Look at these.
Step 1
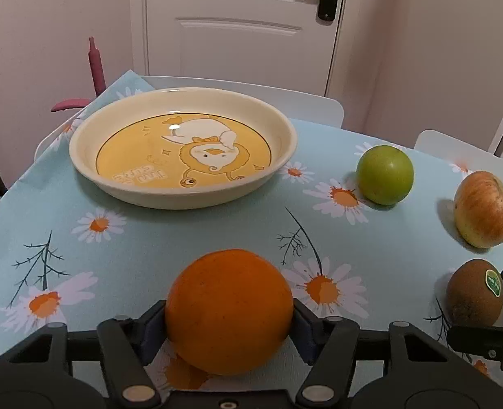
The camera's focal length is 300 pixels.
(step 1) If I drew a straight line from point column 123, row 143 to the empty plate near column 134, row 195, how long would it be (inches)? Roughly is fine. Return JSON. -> {"result_in": 4}
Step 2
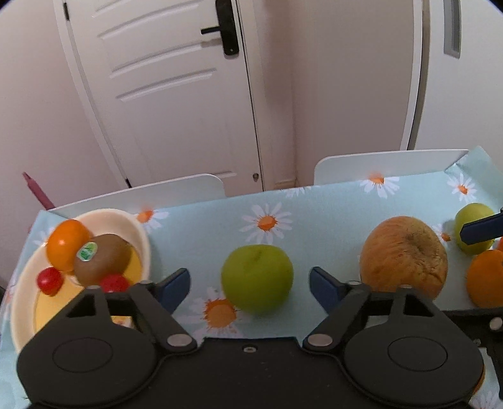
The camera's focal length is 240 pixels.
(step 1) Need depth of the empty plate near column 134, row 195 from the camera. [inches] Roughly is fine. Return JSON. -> {"result_in": 8}
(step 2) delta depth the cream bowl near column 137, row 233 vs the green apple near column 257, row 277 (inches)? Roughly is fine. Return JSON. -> {"result_in": 3}
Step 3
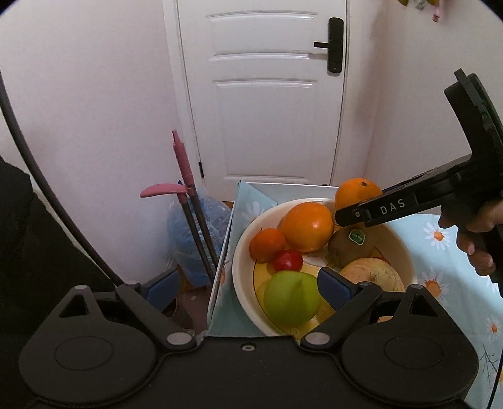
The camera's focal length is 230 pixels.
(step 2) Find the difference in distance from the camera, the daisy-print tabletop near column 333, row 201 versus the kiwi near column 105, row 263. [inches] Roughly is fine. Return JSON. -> {"result_in": 3}
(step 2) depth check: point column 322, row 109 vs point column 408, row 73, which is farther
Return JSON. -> {"result": "point column 322, row 109"}
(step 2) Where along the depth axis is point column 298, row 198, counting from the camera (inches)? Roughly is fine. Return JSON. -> {"result_in": 10}
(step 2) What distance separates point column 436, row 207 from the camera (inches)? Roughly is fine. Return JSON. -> {"result_in": 9}
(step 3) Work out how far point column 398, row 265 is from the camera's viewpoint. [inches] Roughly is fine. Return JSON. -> {"result_in": 9}
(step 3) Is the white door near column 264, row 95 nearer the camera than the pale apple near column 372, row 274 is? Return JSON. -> {"result": false}
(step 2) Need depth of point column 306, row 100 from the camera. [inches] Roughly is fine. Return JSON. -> {"result_in": 33}
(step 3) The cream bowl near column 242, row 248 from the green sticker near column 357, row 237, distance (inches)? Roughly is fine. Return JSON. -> {"result_in": 5}
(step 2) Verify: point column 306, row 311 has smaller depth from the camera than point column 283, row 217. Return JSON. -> {"result": true}
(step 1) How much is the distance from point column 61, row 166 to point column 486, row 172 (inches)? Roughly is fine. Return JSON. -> {"result_in": 15}
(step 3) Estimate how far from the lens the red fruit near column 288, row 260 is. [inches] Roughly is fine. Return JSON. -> {"result_in": 9}
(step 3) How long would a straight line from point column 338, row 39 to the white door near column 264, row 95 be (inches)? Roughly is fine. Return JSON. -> {"result_in": 18}
